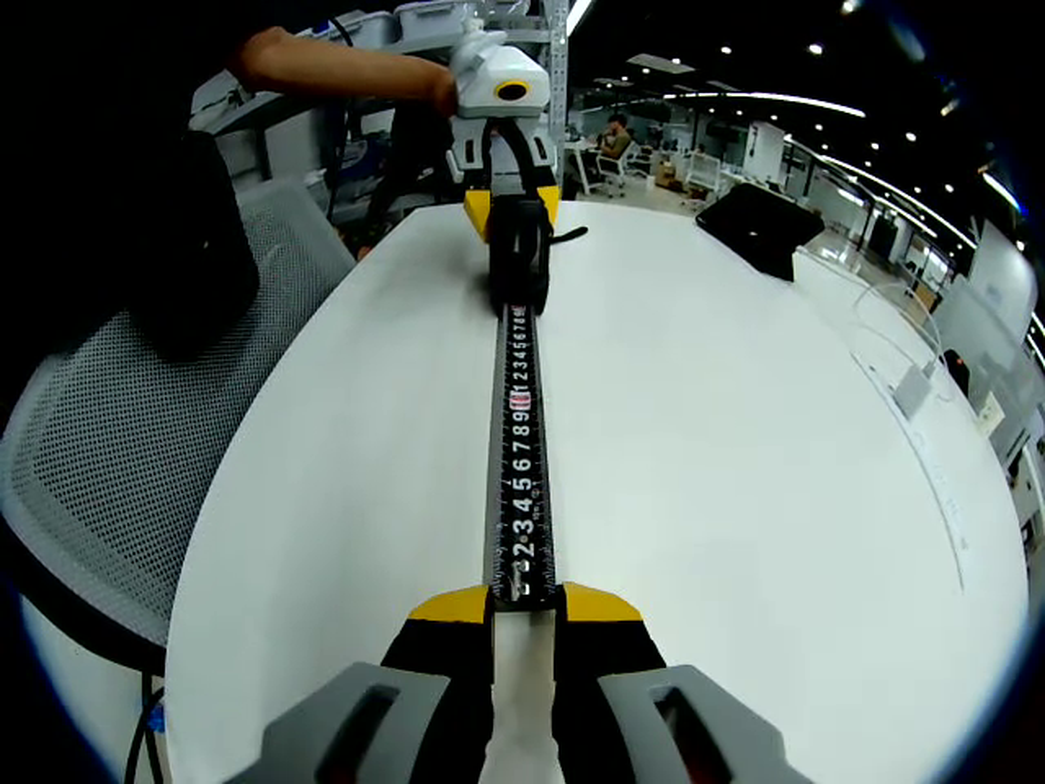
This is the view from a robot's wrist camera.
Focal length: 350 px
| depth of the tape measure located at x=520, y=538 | 13.0 centimetres |
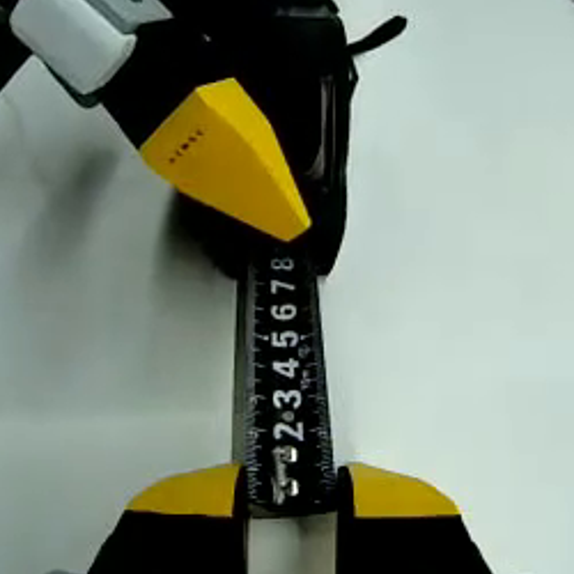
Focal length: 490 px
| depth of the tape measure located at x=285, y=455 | 11.2 centimetres |
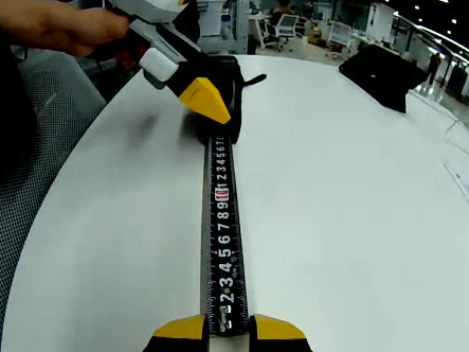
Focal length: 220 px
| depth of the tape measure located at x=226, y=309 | 11.3 centimetres |
